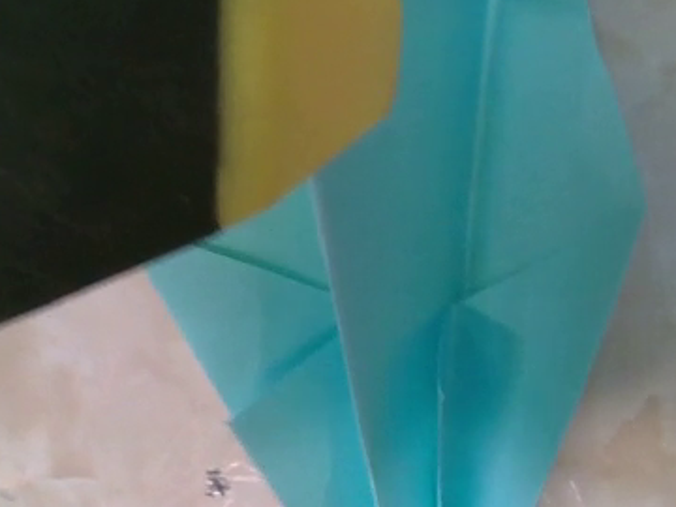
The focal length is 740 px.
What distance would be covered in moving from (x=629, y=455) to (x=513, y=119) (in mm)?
73

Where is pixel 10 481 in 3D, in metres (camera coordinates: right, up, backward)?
(-0.092, -0.064, -0.201)

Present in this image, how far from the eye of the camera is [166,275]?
183mm

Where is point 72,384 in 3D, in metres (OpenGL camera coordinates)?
(-0.070, -0.035, -0.194)

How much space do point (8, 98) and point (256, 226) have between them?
0.126 metres

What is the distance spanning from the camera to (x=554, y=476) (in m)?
0.150

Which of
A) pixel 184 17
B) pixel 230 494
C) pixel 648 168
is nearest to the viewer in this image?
pixel 184 17

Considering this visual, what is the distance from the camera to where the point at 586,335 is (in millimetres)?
148

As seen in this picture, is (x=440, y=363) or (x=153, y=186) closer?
(x=153, y=186)

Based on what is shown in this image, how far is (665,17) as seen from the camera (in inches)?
5.70

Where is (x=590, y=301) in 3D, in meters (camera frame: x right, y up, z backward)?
(0.051, -0.010, -0.148)

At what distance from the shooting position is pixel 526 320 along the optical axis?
0.152m

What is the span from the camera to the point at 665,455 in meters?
0.143

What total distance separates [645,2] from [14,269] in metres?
0.134

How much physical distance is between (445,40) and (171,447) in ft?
0.379

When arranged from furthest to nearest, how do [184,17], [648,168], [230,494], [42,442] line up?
[42,442]
[230,494]
[648,168]
[184,17]

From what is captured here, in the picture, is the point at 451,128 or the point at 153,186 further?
the point at 451,128

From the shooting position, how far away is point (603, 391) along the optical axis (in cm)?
14.7

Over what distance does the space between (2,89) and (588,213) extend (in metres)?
0.123

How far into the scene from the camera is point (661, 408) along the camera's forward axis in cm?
14.3

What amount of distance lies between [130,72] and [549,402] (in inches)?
4.82

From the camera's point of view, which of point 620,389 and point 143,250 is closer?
point 143,250

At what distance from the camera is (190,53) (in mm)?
52
